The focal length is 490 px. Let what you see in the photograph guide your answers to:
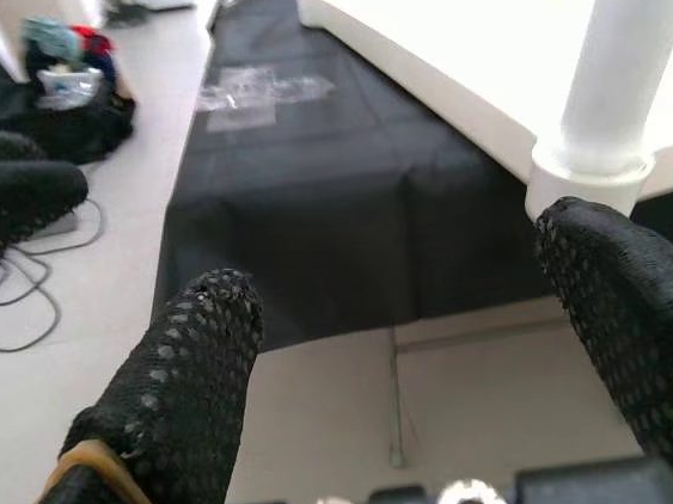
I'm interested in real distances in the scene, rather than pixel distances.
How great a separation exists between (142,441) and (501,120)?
30.5cm

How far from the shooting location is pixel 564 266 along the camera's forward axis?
3.45 inches

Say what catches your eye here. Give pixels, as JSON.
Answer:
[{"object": "dark bag", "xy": [78, 131]}]

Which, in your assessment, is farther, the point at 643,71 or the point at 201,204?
the point at 201,204

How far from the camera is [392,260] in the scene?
0.346 meters

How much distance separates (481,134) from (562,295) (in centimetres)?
26.7

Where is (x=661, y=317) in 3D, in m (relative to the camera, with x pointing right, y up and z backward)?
(0.043, -0.009, -0.063)

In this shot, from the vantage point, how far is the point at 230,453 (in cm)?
7.7

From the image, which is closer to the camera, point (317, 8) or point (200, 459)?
point (200, 459)

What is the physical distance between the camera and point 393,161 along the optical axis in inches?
13.93

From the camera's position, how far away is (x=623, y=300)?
0.071m

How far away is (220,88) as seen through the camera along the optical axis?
0.467 metres

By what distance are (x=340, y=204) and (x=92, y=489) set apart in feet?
0.919

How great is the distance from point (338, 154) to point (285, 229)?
7.8 centimetres

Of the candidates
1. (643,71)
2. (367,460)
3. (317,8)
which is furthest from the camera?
(367,460)

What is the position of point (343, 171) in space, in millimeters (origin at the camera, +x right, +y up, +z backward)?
(5, 58, -347)

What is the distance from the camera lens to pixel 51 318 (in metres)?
1.141

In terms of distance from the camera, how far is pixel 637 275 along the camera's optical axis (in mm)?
68
